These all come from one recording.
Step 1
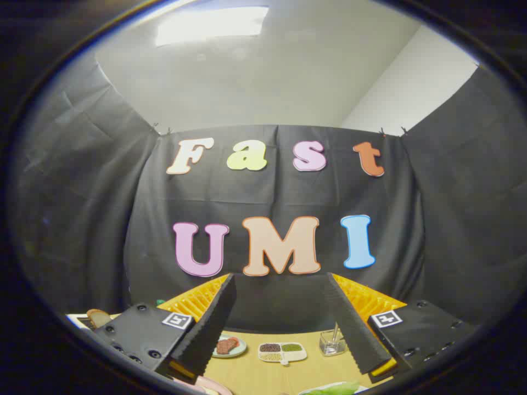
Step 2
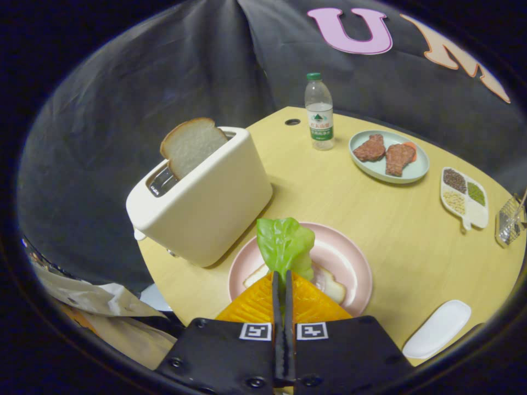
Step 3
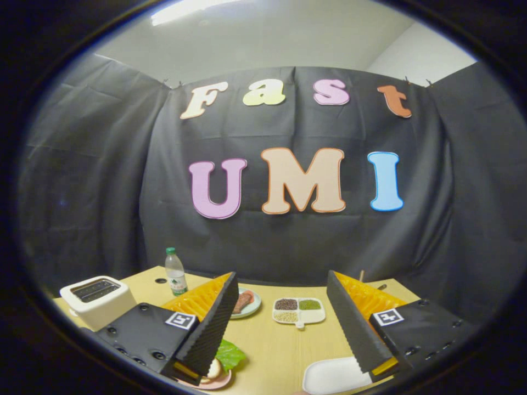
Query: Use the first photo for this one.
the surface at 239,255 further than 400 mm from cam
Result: yes
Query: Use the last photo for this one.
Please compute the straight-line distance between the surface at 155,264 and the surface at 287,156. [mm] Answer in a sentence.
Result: The direct distance between the surface at 155,264 and the surface at 287,156 works out to 997 mm.
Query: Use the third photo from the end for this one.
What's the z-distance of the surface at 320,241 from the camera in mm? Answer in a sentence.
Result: The surface at 320,241 is at a depth of 761 mm.
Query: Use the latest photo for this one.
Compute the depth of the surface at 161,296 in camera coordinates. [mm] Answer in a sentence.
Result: From the lens, the surface at 161,296 is about 474 mm away.
